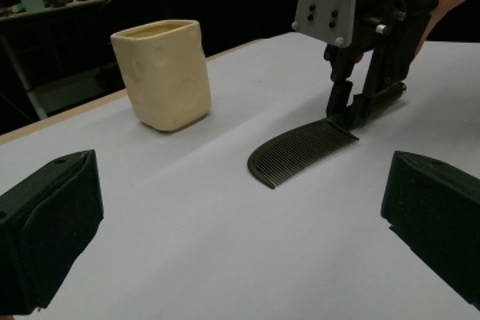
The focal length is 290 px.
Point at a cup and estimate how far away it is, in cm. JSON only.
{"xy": [164, 75], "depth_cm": 30.6}
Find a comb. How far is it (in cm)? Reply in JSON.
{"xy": [299, 151], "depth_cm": 27.9}
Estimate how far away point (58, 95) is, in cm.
157.9
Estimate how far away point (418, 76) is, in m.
0.406
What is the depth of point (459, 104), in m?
0.328
